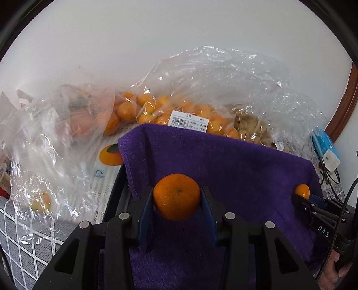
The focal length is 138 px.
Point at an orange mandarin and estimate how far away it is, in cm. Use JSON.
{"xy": [177, 196], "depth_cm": 9.8}
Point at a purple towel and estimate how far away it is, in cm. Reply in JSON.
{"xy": [224, 169], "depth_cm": 17.7}
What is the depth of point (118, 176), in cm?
12.3
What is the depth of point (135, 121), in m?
0.22
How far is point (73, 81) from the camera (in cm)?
21.9
